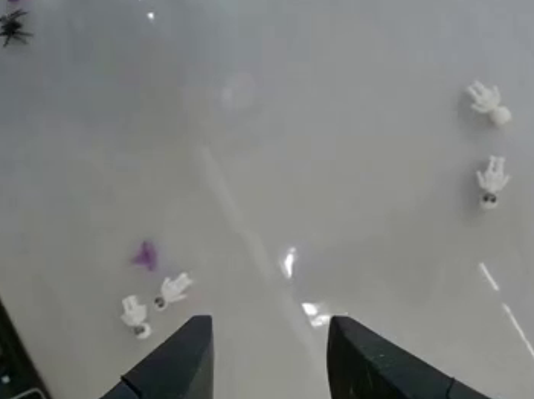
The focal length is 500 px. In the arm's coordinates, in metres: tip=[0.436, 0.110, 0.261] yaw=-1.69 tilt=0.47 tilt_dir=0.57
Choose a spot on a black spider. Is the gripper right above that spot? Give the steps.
Black spider: at (12, 32)
Going straight down, the gripper lands at: (362, 288)
Gap right in the image ~ -0.283 m
Gap up in the image ~ 0.212 m
Image right, in the arm's axes = (cos(yaw), sin(yaw)) = (cos(-1.69), sin(-1.69)) = (-0.119, -0.993)
Image up, in the arm's axes = (-sin(yaw), cos(yaw)) = (0.993, -0.119)
Move = gap right * image right + gap up * image up = -0.283 * (-0.119, -0.993) + 0.212 * (0.993, -0.119) = (0.244, 0.256) m
New position = tip + move = (0.436, 0.110) + (0.244, 0.256) = (0.680, 0.366) m
Distance to move = sqrt(0.244**2 + 0.256**2) = 0.354 m
Lined up (within 0.02 m)? 0.354 >= 0.02, so no
